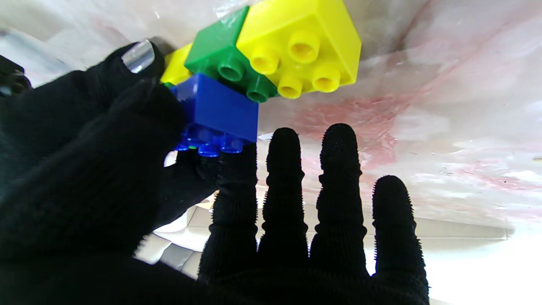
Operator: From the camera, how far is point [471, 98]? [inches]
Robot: 4.2 in
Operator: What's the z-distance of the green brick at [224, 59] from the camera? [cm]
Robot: 8.6 cm
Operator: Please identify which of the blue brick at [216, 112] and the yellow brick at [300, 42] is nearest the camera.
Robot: the yellow brick
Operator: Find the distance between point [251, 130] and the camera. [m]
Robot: 0.106 m
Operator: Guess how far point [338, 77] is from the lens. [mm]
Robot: 79 mm
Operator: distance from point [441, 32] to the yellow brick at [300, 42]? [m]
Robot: 0.052 m
